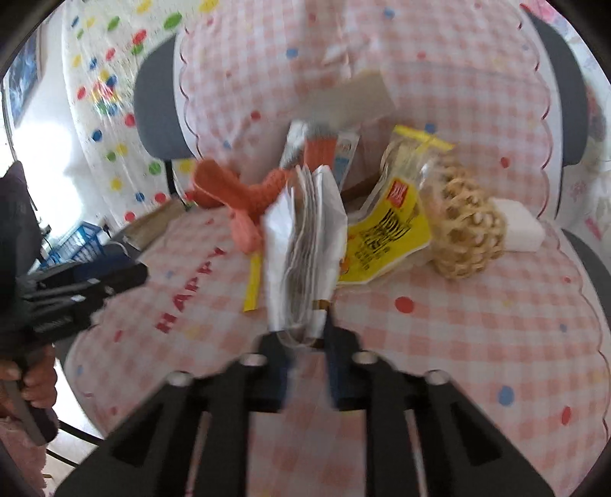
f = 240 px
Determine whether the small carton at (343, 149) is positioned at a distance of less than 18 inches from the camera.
yes
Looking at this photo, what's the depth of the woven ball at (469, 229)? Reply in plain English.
The distance from the camera to the woven ball at (469, 229) is 4.9 inches.
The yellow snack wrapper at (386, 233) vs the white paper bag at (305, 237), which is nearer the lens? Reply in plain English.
Of the yellow snack wrapper at (386, 233) and the white paper bag at (305, 237), nearest the camera position is the white paper bag.
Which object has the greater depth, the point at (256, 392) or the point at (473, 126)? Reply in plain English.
Between the point at (256, 392) and the point at (473, 126), the object deeper in the scene is the point at (473, 126).
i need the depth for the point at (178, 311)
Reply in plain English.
The camera is separated from the point at (178, 311) by 7.2 inches.
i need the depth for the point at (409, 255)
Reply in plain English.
The point at (409, 255) sits 5.9 inches from the camera.
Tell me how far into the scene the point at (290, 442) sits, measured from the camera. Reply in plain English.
The point at (290, 442) is at a depth of 3.9 inches.
